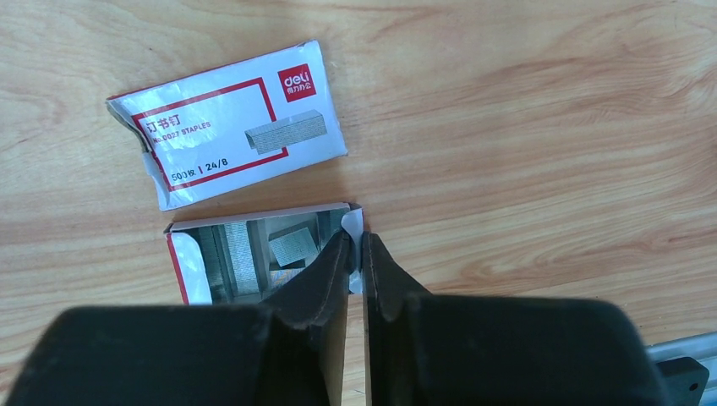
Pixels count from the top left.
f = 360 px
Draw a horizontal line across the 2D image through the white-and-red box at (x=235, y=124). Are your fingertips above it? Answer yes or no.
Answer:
no
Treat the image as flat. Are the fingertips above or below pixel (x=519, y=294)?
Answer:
above
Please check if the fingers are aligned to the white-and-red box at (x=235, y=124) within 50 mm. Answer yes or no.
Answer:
no
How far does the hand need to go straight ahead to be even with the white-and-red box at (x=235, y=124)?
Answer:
12 mm
